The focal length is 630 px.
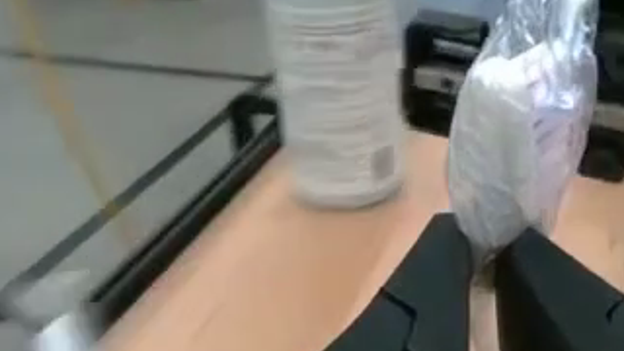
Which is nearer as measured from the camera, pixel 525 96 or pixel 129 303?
pixel 525 96

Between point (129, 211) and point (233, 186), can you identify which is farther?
point (129, 211)

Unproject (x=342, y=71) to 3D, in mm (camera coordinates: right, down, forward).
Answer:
(24, -80, 485)

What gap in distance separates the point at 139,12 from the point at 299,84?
3723mm

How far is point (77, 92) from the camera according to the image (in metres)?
3.021

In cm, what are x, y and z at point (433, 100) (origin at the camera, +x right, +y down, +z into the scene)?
(5.5, -3.4, 27.8)

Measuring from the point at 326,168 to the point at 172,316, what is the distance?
163 millimetres

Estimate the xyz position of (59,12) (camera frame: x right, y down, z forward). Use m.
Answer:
(-1.513, -1.000, 4.081)

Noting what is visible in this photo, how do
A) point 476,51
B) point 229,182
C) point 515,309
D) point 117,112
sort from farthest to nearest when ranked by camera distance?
point 117,112, point 229,182, point 476,51, point 515,309

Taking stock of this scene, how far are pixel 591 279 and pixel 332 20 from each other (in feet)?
1.347

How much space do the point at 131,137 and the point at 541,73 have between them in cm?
260.5

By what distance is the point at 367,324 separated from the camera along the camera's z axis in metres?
0.070

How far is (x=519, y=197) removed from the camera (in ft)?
0.308

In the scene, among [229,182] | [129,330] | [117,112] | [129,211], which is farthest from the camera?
[117,112]

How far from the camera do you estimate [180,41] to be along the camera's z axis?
11.367 ft

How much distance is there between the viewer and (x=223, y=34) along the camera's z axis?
137.83 inches

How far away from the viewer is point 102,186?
7.523 feet

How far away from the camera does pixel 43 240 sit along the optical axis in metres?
2.074

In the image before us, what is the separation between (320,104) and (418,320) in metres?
0.441

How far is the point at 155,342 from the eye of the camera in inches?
17.91

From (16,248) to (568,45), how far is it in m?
2.165

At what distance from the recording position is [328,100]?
1.642 feet

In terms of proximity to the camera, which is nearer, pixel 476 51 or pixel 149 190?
pixel 476 51
